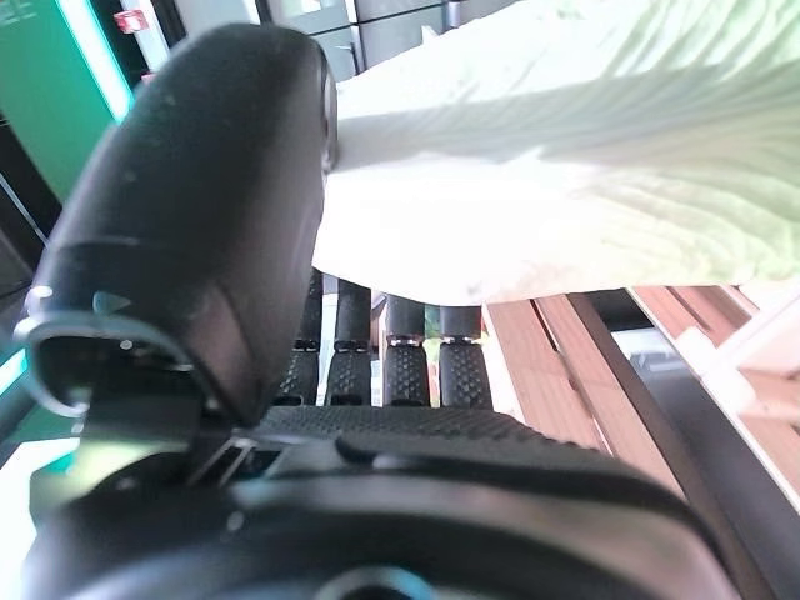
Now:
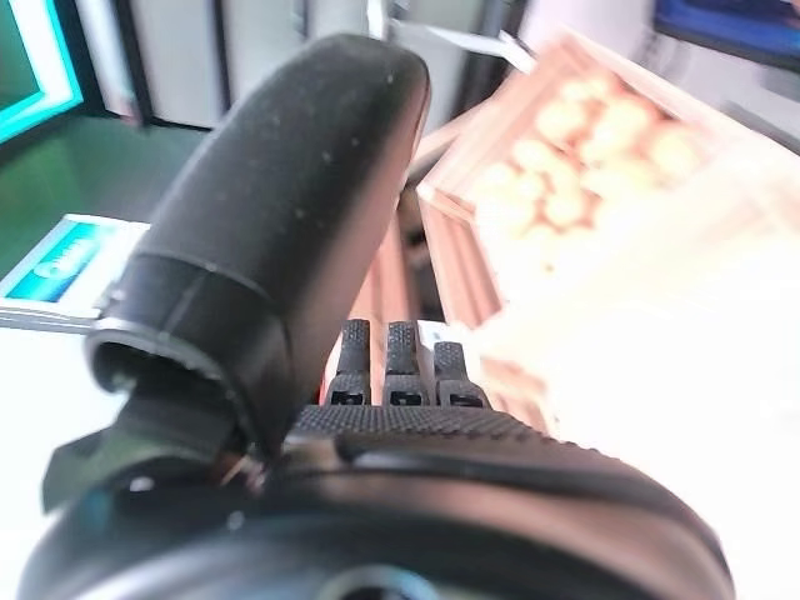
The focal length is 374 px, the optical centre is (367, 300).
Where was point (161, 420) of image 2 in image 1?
on the gripper
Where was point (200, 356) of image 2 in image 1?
on the gripper
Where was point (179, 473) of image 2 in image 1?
on the gripper
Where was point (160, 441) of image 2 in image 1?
on the gripper
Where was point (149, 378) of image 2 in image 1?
on the gripper
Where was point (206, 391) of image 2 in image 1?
on the gripper
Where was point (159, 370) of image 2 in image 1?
on the gripper
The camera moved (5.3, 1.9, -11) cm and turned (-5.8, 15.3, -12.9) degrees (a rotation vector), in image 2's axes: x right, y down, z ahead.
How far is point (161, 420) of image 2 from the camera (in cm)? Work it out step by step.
Same point in image 1: it moves with the camera, so can't triangulate
Estimated depth ≈ 4.8 cm
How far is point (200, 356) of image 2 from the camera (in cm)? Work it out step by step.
Same point in image 1: it moves with the camera, so can't triangulate
Estimated depth ≈ 4.4 cm
